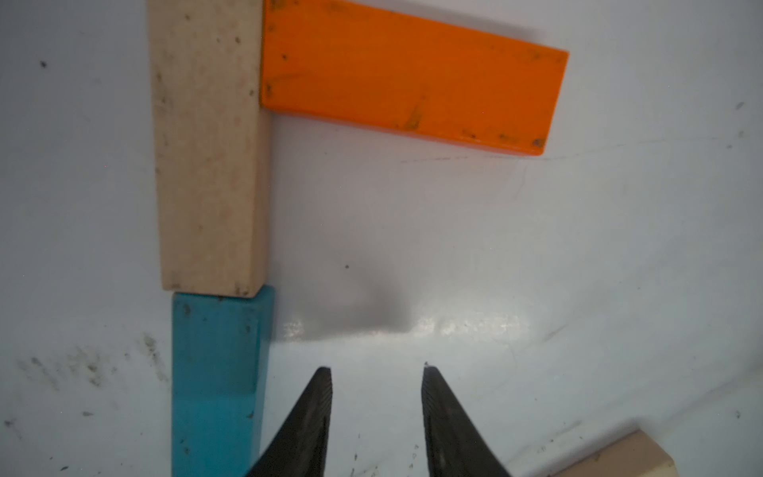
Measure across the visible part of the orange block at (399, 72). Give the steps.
True size ≈ 8.8 cm
Opposite edges: (262, 48), (557, 100)
Size in the image = √((557 − 262)² + (100 − 48)²) = 300 px
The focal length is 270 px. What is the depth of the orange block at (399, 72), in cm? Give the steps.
Distance = focal length × true size ÷ size in the image = 270 × 8.8 ÷ 300 = 7.9 cm
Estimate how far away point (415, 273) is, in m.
0.11
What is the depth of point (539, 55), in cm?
8.0
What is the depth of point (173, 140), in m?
0.08
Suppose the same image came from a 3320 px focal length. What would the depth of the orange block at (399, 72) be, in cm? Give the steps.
Distance = focal length × true size ÷ size in the image = 3320 × 8.8 ÷ 300 = 97.4 cm
